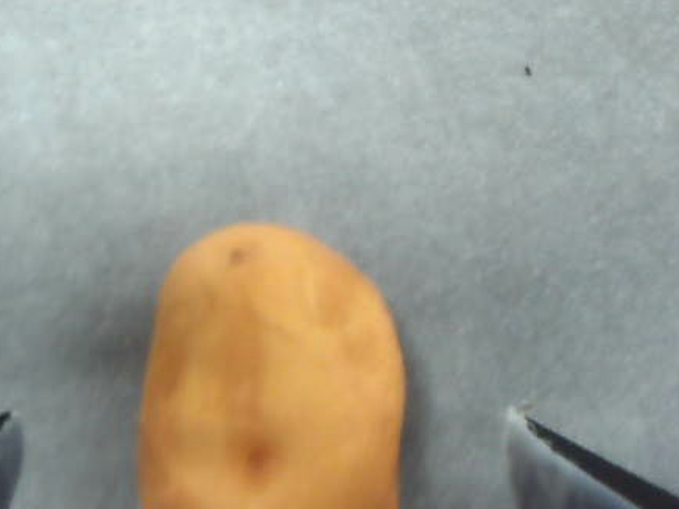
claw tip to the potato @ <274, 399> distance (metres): 0.007
